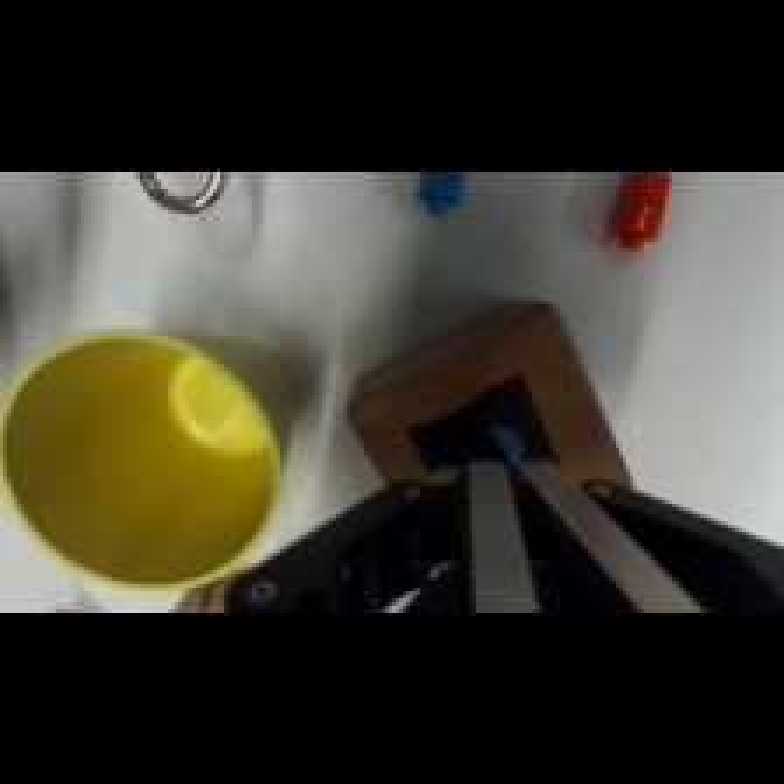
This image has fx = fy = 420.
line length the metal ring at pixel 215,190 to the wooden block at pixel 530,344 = 12.1 cm
